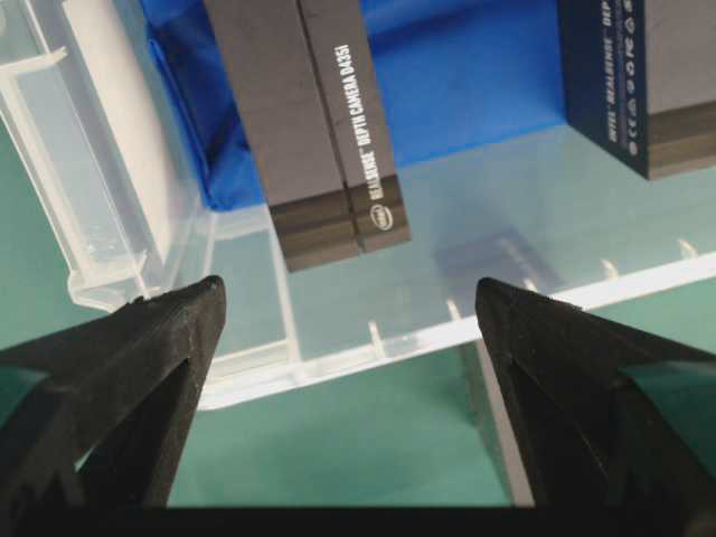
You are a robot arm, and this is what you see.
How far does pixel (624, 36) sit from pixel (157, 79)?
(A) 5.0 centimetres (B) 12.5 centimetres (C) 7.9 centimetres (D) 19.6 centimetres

(D) 19.6 centimetres

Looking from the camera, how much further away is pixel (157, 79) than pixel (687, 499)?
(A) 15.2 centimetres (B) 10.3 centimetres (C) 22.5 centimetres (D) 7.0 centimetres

(C) 22.5 centimetres

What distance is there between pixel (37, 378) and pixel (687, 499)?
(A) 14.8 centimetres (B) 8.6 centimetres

(B) 8.6 centimetres

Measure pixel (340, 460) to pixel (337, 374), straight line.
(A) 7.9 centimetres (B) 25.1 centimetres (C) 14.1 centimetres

(B) 25.1 centimetres

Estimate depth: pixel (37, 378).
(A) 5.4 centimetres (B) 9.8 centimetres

(B) 9.8 centimetres

